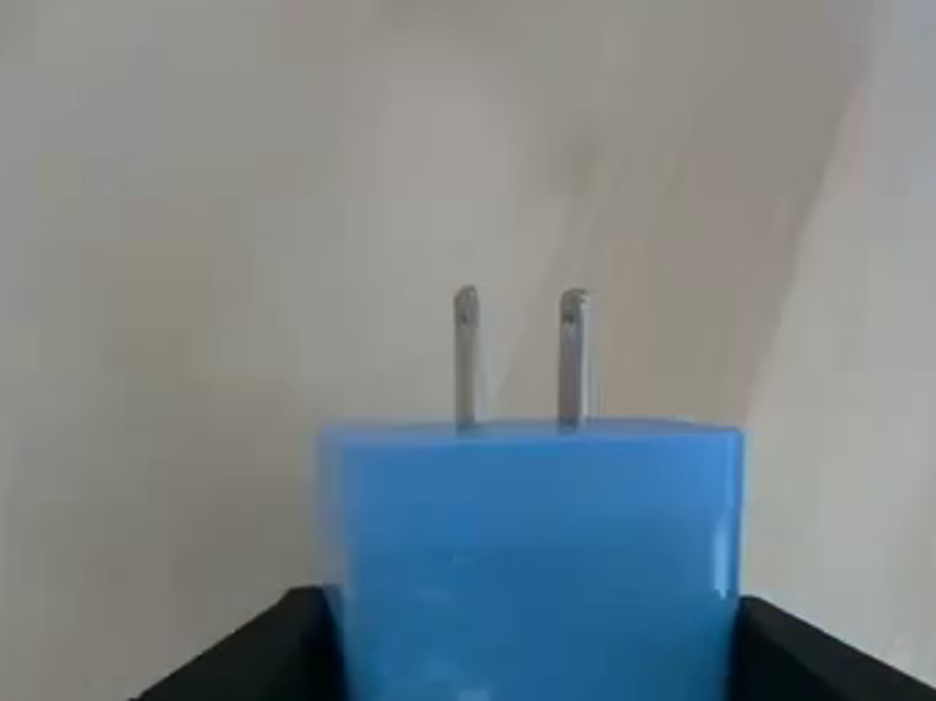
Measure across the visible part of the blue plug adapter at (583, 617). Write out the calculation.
Actual size ≈ 4.3 cm
Edges: (337, 617), (732, 617)
Apparent size = 732 − 337 = 395 px
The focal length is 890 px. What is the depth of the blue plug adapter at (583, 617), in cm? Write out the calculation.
Distance = focal length × actual size / apparent size = 890 × 4.3 / 395 = 9.7 cm
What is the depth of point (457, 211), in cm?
14.7
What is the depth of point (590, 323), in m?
0.15
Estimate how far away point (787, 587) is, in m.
0.16
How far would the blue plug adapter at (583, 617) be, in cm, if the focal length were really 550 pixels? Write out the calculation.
Distance = focal length × actual size / apparent size = 550 × 4.3 / 395 = 6.0 cm
